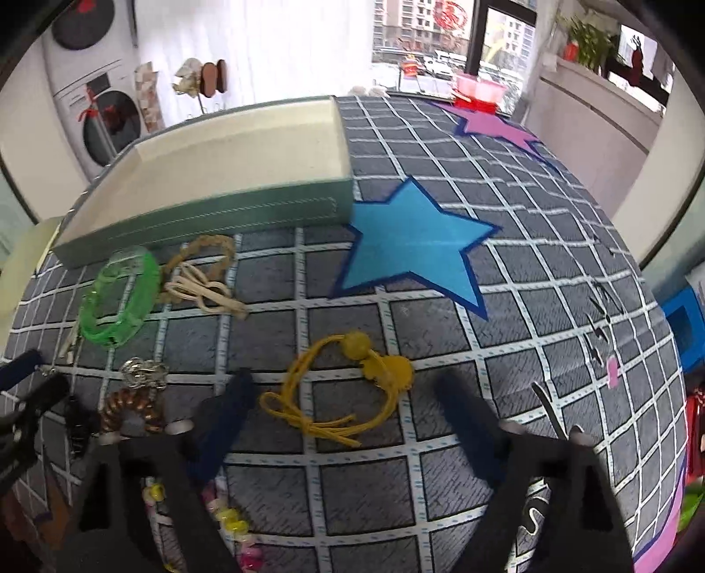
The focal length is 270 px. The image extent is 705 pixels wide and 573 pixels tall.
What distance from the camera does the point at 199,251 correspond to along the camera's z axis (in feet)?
0.538

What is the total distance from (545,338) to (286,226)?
0.178 metres

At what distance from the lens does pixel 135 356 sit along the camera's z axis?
122 millimetres

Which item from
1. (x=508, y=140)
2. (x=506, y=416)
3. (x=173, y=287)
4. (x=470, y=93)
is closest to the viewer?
(x=506, y=416)

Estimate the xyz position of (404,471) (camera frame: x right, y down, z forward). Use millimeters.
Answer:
(25, 72, 97)

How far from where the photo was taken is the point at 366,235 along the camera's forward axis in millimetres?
169

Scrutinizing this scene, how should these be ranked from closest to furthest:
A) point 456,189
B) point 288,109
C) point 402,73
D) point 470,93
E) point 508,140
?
point 456,189 → point 288,109 → point 508,140 → point 470,93 → point 402,73

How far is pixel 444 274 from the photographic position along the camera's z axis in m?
0.153

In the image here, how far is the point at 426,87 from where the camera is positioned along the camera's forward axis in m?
1.428

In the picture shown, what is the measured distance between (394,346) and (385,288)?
0.034 metres

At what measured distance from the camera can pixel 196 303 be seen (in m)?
0.142

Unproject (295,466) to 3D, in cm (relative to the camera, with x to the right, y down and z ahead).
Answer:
(-2.1, 7.0, 9.8)

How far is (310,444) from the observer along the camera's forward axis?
0.103 m

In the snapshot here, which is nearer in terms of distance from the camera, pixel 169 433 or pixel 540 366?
pixel 169 433

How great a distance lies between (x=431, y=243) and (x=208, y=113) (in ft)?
6.537

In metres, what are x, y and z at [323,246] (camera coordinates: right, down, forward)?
(-0.013, -0.033, 0.164)

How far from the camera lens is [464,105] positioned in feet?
4.190

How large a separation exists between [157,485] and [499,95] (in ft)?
6.715

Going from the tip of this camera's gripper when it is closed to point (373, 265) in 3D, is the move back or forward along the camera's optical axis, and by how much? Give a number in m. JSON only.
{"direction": "forward", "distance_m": 0.027}

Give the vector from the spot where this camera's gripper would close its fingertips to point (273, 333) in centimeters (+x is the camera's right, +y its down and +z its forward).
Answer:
(-3.7, -2.0, 0.4)

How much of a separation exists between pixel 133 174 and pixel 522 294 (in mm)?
432

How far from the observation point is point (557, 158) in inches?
11.28

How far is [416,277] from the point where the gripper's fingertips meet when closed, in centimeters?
6.8

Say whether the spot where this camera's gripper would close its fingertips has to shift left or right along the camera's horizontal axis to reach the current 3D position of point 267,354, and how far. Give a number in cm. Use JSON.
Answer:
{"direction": "left", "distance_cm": 3.9}

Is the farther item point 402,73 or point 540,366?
point 402,73

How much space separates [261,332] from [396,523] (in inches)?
4.40

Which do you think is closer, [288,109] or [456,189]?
[456,189]
